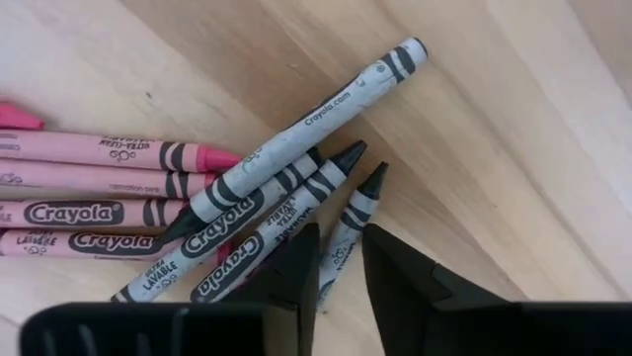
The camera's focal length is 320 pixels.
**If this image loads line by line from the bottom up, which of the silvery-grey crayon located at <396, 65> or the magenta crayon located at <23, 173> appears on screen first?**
the magenta crayon

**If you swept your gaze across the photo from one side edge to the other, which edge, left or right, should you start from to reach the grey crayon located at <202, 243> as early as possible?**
left

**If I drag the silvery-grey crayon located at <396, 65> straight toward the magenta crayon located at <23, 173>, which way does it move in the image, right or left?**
left

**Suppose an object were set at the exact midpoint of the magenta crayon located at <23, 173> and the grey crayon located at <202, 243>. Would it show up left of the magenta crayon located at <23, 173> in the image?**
no

